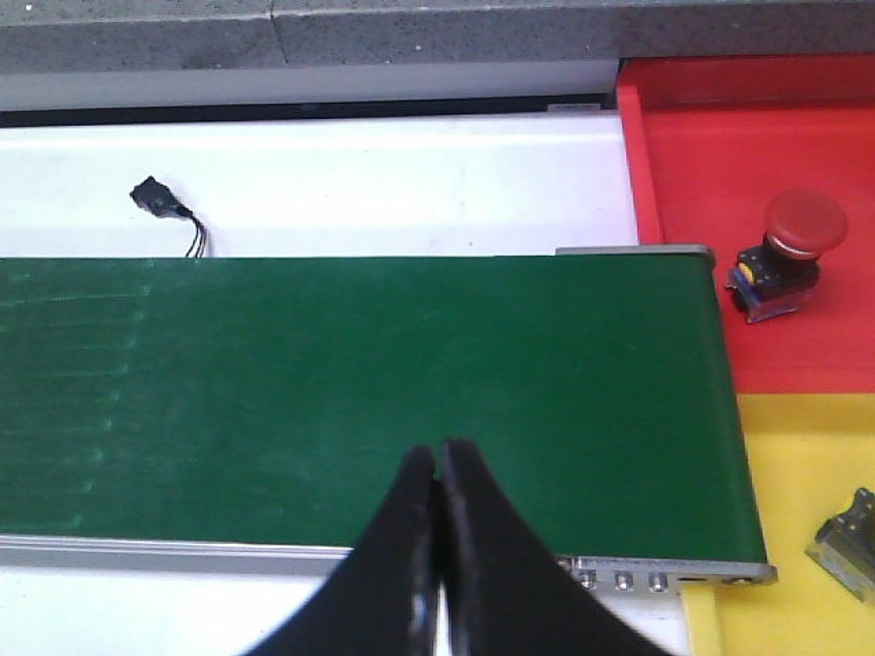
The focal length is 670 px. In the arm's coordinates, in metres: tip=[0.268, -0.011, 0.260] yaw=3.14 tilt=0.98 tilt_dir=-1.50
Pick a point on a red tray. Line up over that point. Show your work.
Red tray: at (697, 152)
Going straight down, the gripper lands at: (497, 652)
Offset right in the picture ≈ 0.155 m
Offset up in the picture ≈ 0.300 m
Picture right, in the arm's axes = (cos(yaw), sin(yaw)) = (cos(3.14), sin(3.14)) = (-1.000, 0.002)
Picture up, in the arm's axes = (-sin(yaw), cos(yaw)) = (-0.002, -1.000)
Move = offset right × picture right + offset up × picture up = 0.155 × (-1.000, 0.002) + 0.300 × (-0.002, -1.000) = (-0.156, -0.300) m
Goal = tip + move = (0.268, -0.011) + (-0.156, -0.300) = (0.112, -0.311) m
Length of the move = √((-0.156)² + (-0.300)²) = 0.338 m
Lined up before the move (within 0.02 m)? 0.338 ≥ 0.02, so no
